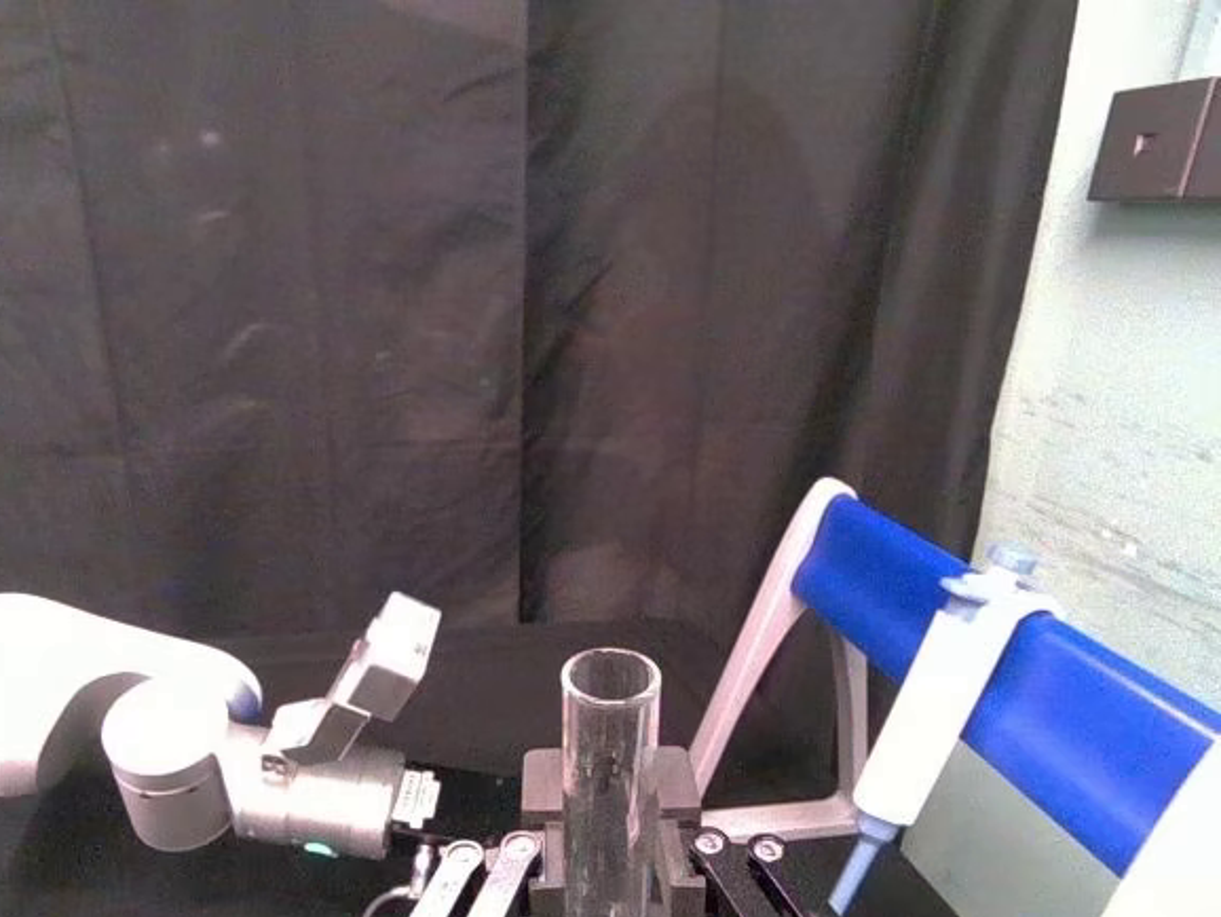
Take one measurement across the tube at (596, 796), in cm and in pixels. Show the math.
Real size ≈ 1.8 cm
Edges: (562, 796), (655, 796)
Size in pixels = 655 − 562 = 93 px
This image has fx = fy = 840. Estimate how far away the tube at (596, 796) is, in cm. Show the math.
Depth = focal length × real size / size in pixels = 840 × 1.8 / 93 = 16.3 cm
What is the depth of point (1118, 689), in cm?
32.2
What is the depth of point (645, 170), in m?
0.776
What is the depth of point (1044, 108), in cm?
76.9
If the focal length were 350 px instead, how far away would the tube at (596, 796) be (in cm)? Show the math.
Depth = focal length × real size / size in pixels = 350 × 1.8 / 93 = 6.8 cm
